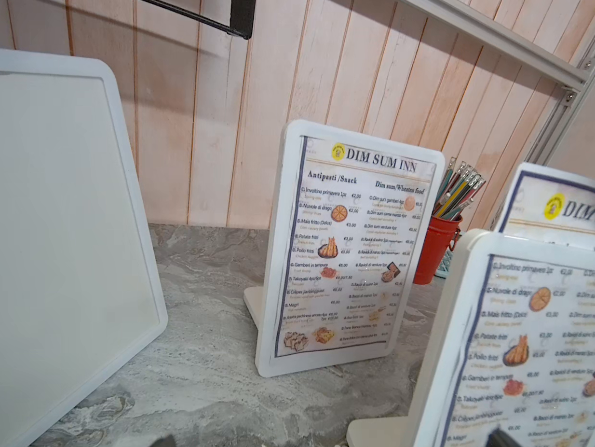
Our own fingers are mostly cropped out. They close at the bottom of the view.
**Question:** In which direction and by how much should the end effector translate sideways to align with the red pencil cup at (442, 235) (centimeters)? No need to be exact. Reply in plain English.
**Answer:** The left/right gap between the gripper fingers and the red pencil cup at (442, 235) measures 17 cm to the right.

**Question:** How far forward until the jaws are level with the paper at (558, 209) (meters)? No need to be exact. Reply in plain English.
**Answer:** The remaining forward travel before the fingers are even with the paper at (558, 209) is 0.10 m.

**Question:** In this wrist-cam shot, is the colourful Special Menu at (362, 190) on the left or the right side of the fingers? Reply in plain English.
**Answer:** For alignment with the colourful Special Menu at (362, 190), the direction of travel is right.

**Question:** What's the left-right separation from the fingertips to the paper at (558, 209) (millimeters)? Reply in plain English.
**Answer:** I need to move sideways to line up with the paper at (558, 209), and the move is 119 mm to the right.

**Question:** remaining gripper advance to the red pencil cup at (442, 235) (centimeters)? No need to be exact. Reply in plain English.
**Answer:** Depth-wise, along the approach, the red pencil cup at (442, 235) lies in front of the fingers by 39 cm.

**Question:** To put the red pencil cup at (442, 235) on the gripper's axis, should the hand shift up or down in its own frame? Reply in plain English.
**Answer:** For pointing at the red pencil cup at (442, 235), the required vertical shift in the tool frame is down.

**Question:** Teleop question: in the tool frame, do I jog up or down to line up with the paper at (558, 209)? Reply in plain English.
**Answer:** In the end effector's frame, pointing straight at the paper at (558, 209) requires the gripper to move up.

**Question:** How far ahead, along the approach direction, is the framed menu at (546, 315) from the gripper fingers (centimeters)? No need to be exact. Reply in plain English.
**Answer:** For the fingertips to be even with the framed menu at (546, 315), the arm must advance 9 cm.

